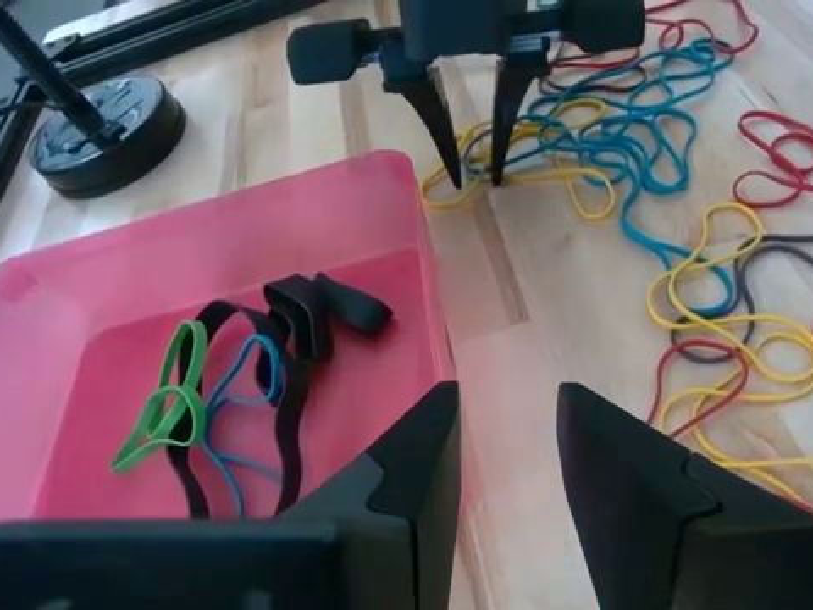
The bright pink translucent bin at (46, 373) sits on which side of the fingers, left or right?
left
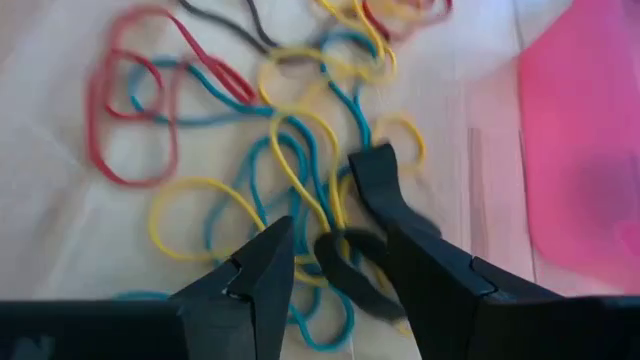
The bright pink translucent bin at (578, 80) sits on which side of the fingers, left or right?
right
